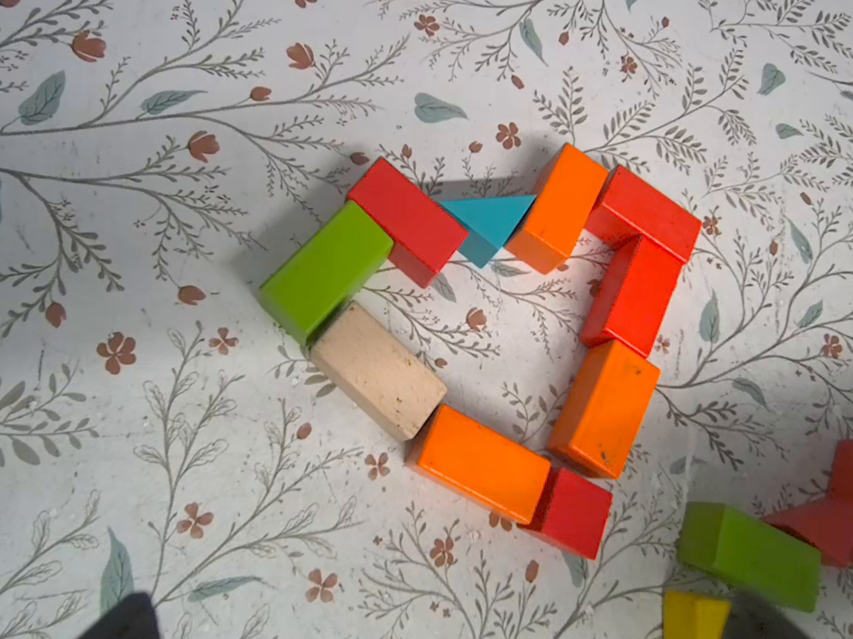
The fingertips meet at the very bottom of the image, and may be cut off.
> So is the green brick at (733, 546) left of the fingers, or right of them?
right
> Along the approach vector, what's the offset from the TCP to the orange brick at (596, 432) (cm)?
16.0 centimetres more.
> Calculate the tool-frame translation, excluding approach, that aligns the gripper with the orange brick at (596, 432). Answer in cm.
Shift 7.7 centimetres right and 9.6 centimetres down.
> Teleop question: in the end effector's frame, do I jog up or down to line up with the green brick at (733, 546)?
Move the gripper down.
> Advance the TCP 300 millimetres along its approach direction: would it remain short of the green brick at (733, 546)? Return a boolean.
False
